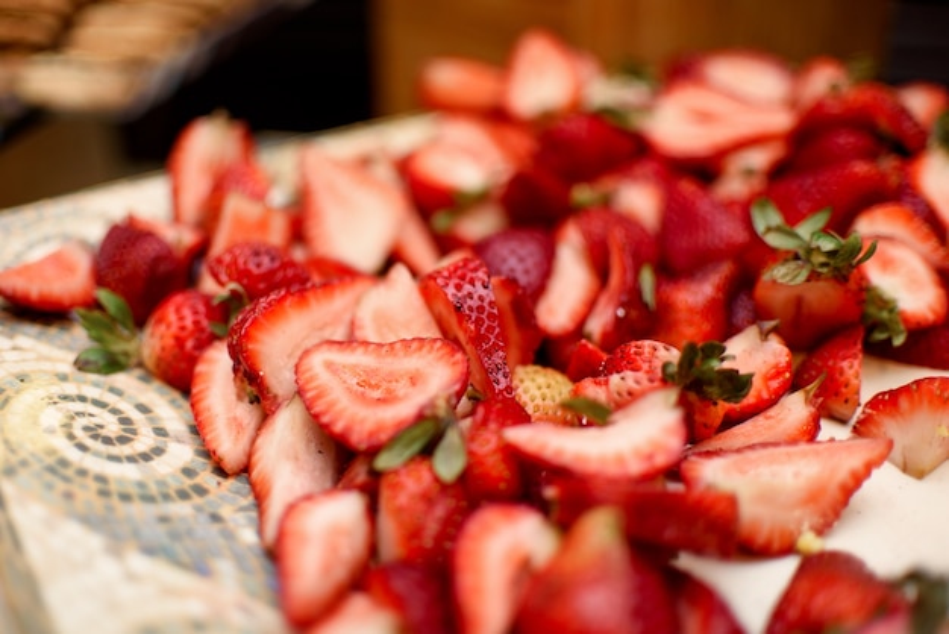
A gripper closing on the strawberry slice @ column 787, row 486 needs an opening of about 2.2 cm.
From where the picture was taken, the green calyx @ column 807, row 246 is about 32.2 cm away.
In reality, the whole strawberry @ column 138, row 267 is 2.2 cm wide.
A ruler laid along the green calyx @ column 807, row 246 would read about 2.6 cm.
